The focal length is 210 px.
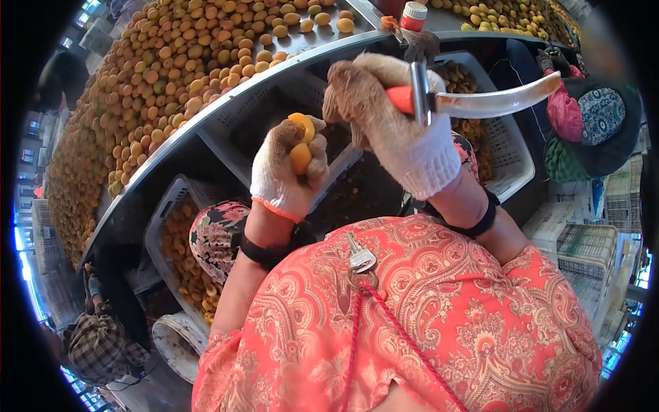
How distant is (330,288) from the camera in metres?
0.178

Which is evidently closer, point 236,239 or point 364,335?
point 364,335

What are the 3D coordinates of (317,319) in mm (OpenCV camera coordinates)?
(-16, 96, 154)

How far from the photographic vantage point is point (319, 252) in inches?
8.73

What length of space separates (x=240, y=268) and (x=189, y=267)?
0.508 metres

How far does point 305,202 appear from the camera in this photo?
26.3cm

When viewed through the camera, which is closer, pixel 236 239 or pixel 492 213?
pixel 492 213

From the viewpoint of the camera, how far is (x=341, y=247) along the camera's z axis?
0.732 ft

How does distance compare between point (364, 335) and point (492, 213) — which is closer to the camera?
point (364, 335)

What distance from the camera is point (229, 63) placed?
0.414 meters

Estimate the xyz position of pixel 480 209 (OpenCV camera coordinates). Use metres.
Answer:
(0.135, 0.006, 0.164)

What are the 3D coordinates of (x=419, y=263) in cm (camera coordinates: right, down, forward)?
(7.1, 5.2, 16.7)

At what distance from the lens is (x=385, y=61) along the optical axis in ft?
0.366

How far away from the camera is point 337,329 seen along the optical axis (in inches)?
5.85

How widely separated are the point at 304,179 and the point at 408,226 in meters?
0.135

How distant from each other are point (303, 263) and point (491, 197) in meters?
0.206

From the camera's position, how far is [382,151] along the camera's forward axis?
131 millimetres

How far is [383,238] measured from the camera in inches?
8.23

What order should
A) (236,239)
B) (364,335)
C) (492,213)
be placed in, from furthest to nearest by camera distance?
1. (236,239)
2. (492,213)
3. (364,335)

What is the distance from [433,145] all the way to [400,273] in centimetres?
11.1

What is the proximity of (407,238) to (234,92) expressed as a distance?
1.375 feet

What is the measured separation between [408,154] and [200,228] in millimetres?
363

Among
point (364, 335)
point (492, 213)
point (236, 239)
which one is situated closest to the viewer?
point (364, 335)
